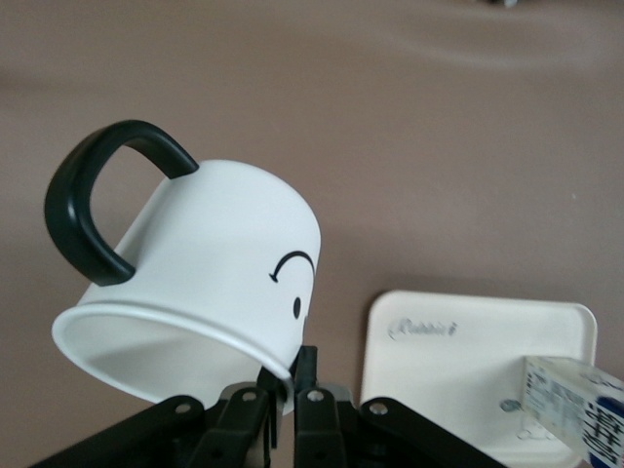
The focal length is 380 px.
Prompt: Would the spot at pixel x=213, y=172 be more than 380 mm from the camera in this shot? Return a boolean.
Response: False

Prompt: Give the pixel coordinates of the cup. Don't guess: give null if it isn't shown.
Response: x=206, y=253

